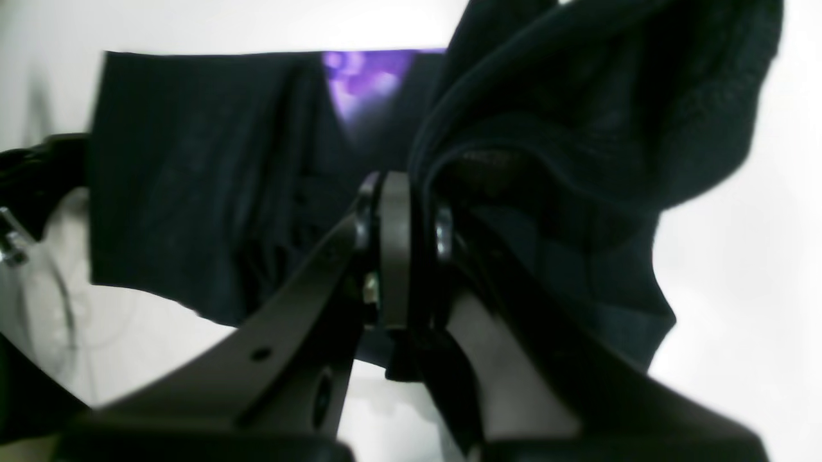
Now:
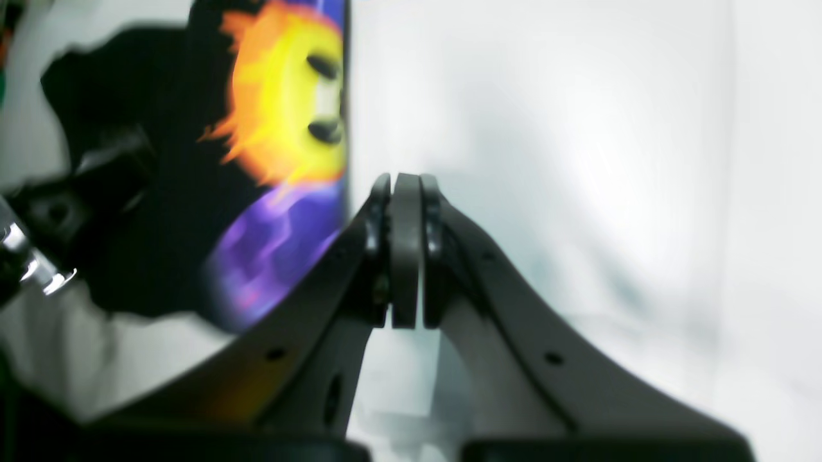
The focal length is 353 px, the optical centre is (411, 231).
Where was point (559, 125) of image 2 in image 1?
hidden
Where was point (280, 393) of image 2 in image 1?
on the gripper
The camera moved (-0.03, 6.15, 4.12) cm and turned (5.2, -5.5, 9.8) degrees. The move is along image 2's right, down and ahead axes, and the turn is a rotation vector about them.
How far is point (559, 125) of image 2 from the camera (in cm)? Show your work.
Match in image 1: hidden, so can't triangulate
Estimated depth ≈ 14.8 cm
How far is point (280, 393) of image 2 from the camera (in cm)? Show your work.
Match in image 1: it moves with the camera, so can't triangulate
Estimated depth ≈ 5.0 cm
